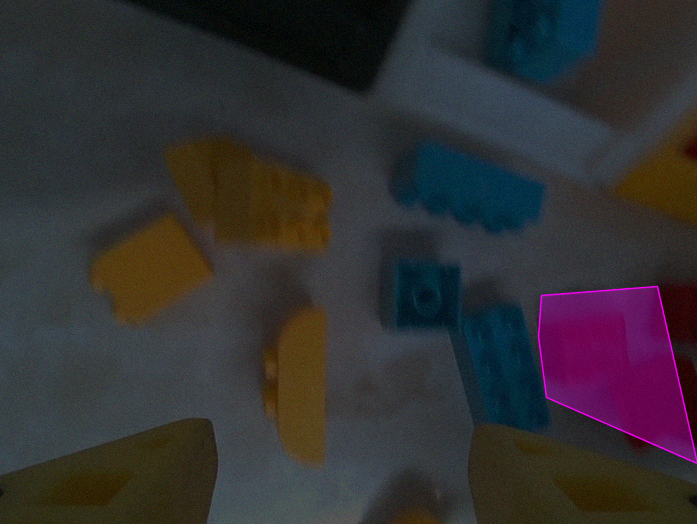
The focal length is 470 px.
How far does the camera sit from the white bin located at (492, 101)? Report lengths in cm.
19.7 cm
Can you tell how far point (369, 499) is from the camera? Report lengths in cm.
22.3 cm
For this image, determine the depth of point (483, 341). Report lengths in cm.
21.6 cm
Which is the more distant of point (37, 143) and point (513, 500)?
point (37, 143)
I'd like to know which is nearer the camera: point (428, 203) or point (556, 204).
point (428, 203)
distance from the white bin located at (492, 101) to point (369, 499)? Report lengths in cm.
18.9 cm
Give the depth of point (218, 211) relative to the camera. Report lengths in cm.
17.8 cm
